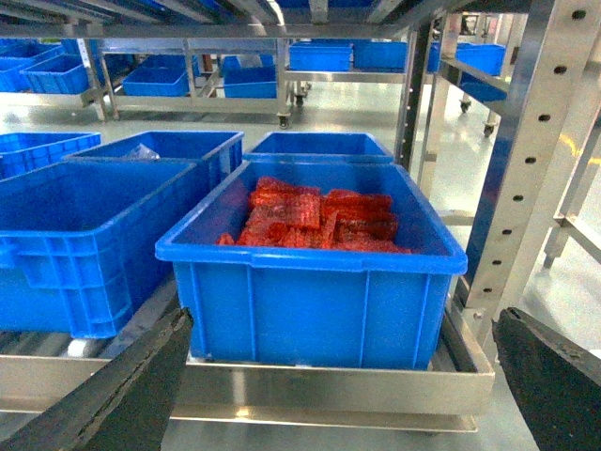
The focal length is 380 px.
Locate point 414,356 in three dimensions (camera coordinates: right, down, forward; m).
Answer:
(0.135, 0.155, 0.471)

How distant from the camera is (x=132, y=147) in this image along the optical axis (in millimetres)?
1190

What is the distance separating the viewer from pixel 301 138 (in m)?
1.298

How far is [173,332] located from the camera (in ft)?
0.281

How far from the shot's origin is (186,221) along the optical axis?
49.5 centimetres

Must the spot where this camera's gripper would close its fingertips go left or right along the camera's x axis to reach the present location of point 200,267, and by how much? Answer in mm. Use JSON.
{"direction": "left", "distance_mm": 131}

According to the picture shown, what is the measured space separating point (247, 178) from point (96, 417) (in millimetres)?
763

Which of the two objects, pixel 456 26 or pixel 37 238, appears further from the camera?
pixel 456 26

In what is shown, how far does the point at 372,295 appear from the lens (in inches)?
17.04

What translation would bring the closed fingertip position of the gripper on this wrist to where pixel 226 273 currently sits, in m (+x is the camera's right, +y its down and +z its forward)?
(-0.101, 0.023, 0.329)

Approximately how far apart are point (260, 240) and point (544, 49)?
461 millimetres

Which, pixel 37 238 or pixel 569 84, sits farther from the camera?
pixel 37 238

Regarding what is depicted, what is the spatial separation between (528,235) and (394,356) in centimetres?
25.9

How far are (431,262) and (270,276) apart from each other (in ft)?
0.575

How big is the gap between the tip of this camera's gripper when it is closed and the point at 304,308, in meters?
0.351

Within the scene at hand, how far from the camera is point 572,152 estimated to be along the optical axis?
0.499 metres

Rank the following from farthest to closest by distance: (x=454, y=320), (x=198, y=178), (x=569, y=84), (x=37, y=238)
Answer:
(x=198, y=178), (x=454, y=320), (x=37, y=238), (x=569, y=84)

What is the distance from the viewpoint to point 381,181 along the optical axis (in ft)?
2.839

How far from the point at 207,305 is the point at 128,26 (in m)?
0.767

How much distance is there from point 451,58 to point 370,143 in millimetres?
317

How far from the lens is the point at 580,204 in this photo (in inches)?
43.43

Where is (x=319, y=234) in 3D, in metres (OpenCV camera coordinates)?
(0.023, 0.001, 0.707)

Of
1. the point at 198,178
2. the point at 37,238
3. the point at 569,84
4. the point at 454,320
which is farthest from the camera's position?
the point at 198,178

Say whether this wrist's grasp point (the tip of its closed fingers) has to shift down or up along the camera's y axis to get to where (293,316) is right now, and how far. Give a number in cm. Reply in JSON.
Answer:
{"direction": "down", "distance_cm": 7.6}

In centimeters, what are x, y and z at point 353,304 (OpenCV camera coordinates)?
(5.4, 8.3, 43.9)

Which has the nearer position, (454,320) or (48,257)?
(48,257)

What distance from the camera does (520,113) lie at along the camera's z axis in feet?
1.392
